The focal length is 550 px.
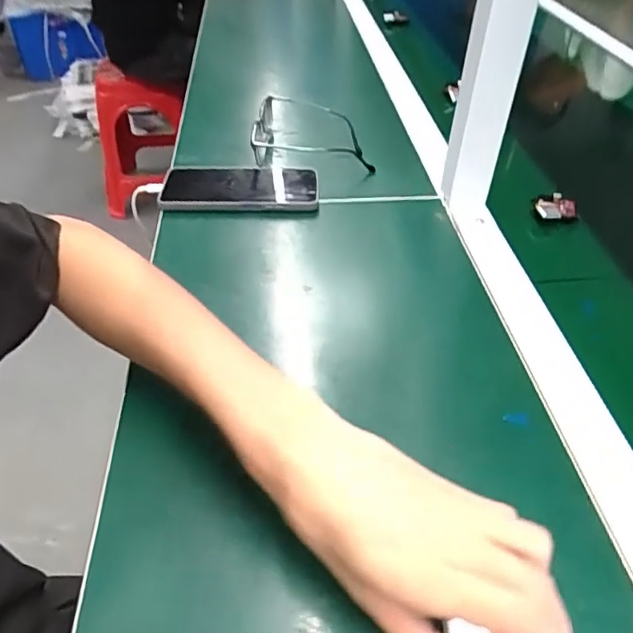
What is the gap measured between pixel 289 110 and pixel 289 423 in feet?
1.769

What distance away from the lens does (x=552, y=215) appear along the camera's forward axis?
563 mm

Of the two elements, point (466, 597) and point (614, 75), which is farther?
point (614, 75)

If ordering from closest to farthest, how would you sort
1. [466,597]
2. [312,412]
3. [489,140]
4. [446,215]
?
[466,597] < [312,412] < [489,140] < [446,215]

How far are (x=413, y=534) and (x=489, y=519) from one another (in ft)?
0.142

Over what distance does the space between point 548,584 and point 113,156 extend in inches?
76.62

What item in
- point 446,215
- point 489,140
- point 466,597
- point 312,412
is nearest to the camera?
point 466,597

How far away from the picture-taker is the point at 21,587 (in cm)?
39.6

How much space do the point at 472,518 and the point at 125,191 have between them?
1891mm

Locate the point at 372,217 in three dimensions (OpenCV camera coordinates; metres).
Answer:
(0.062, -0.108, 0.606)

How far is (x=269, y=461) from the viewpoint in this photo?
0.287 metres

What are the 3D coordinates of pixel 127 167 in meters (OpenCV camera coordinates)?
(-0.725, -0.571, 2.121)

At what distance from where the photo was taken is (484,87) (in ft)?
1.560

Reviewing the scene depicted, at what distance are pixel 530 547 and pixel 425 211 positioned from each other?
41.1 cm

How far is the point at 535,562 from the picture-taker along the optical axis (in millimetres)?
253

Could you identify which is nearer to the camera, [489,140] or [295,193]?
[489,140]

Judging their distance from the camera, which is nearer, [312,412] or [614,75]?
[312,412]

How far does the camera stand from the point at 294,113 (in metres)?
0.729

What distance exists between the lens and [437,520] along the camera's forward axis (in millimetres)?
262

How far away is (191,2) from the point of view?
1.490 m

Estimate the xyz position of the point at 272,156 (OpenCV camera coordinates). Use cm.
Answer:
(-5.4, -19.4, 67.3)

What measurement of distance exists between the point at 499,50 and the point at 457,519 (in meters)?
0.363

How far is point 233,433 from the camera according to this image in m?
0.305
